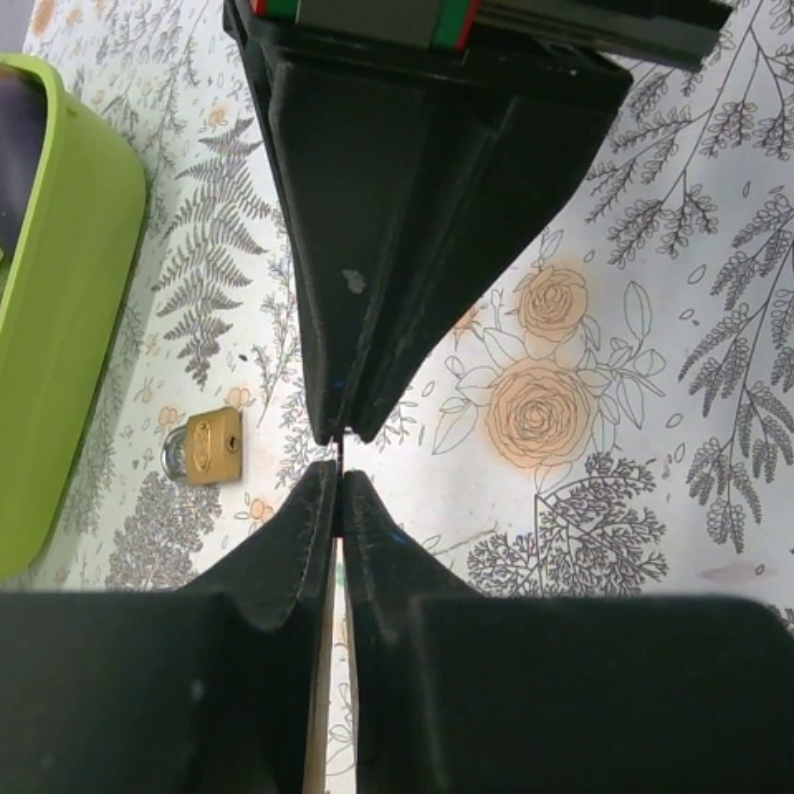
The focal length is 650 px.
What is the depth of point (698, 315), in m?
0.205
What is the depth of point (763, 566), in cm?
18.4
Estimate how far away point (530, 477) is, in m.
0.232
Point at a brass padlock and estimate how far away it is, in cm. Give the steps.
Location: (202, 450)
Endpoints: (202, 414), (202, 483)
Size in the image = 483 - 414 = 69 px
True size: about 3.5 cm
Distance from the camera = focal length * true size / size in the image = 650 * 3.5 / 69 = 33.0 cm
